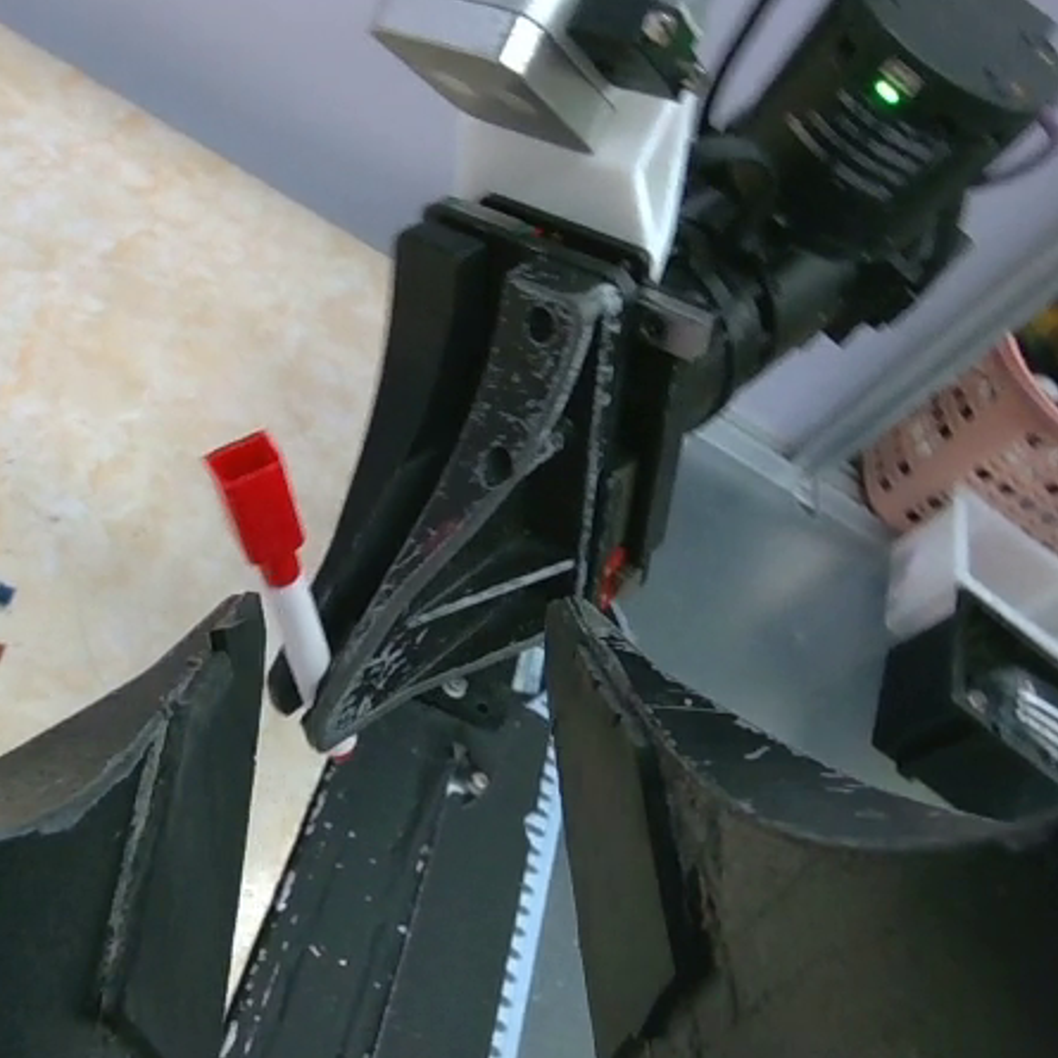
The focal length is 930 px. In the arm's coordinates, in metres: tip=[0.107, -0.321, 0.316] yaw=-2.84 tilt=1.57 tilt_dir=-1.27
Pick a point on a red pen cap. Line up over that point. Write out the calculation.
Red pen cap: pixel (246, 469)
Where the gripper would land: (105, 1003)
Error right in the image ≈ -0.028 m (measured in the arm's xy plane; from this camera angle, the point appears right of the landing spot)
Error up in the image ≈ 0.035 m
Image right, in the arm's axes = (cos(yaw), sin(yaw)) = (cos(-2.84), sin(-2.84)) = (-0.955, -0.297)
Image up, in the arm's axes = (-sin(yaw), cos(yaw)) = (0.297, -0.955)
Move = error right × image right + error up × image up = -0.028 × (-0.955, -0.297) + 0.035 × (0.297, -0.955) = (0.037, -0.025) m
New position = tip + move = (0.107, -0.321) + (0.037, -0.025) = (0.144, -0.346) m
Distance to move = √(0.037² + (-0.025)²) = 0.045 m
Lined up before the move (within 0.02 m)? 0.045 ≥ 0.02, so no
